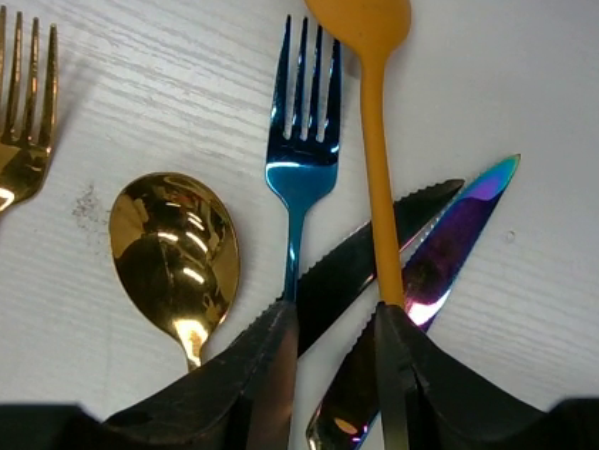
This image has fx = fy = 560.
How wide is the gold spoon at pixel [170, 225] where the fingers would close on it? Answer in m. 0.048 meters
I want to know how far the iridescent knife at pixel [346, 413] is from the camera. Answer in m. 0.186 meters
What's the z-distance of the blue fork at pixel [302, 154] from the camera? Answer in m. 0.185 meters
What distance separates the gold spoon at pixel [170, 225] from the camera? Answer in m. 0.164 meters
